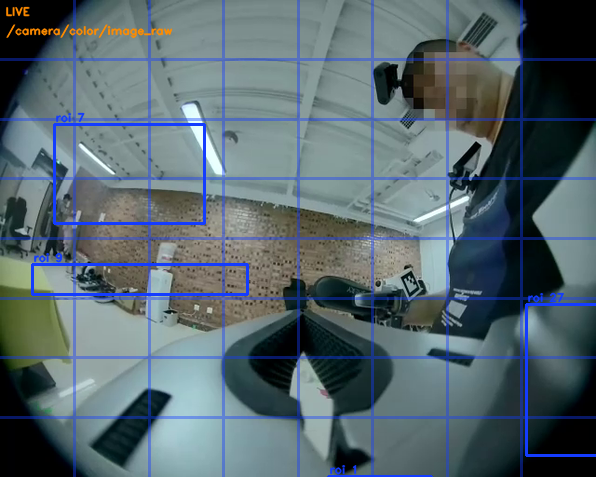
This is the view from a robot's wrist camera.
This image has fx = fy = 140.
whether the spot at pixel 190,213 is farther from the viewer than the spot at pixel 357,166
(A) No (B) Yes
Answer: B
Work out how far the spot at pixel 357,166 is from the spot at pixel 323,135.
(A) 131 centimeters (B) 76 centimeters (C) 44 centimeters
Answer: B
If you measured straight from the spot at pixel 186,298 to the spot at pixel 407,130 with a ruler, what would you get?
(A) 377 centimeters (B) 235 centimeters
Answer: A
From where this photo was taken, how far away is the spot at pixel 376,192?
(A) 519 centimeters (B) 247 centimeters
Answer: B
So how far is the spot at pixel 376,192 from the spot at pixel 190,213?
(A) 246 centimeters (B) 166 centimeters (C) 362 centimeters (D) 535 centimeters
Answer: C
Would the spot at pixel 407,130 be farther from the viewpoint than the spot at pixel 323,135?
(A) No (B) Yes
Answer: A
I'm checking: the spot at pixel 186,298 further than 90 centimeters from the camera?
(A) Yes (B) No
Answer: A
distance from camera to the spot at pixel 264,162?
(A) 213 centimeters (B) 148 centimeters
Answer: A
